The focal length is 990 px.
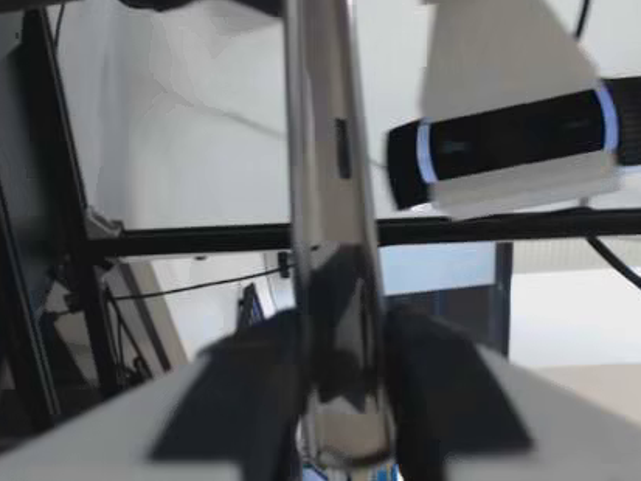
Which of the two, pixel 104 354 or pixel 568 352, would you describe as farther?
pixel 568 352

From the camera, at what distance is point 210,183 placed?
107.3 cm

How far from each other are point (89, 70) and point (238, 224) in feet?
0.714

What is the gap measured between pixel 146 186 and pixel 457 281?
0.938 meters

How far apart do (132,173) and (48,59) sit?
0.221 m

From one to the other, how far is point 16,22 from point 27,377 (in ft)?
0.916

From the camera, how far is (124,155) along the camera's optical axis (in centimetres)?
108.5

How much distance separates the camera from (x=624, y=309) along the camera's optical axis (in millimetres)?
2212

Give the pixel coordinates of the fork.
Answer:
(331, 152)

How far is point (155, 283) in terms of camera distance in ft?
3.629

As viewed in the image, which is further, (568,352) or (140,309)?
(568,352)

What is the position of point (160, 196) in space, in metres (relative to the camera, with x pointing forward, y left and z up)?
(1.074, 0.171, 0.047)

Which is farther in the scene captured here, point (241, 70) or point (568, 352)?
point (568, 352)

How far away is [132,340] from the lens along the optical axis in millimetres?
1076

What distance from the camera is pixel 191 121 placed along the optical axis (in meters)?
1.086

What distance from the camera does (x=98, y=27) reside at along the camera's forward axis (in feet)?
3.478

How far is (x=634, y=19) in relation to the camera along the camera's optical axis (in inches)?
37.06

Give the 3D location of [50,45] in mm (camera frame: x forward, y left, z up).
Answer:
(889, 237, 171)
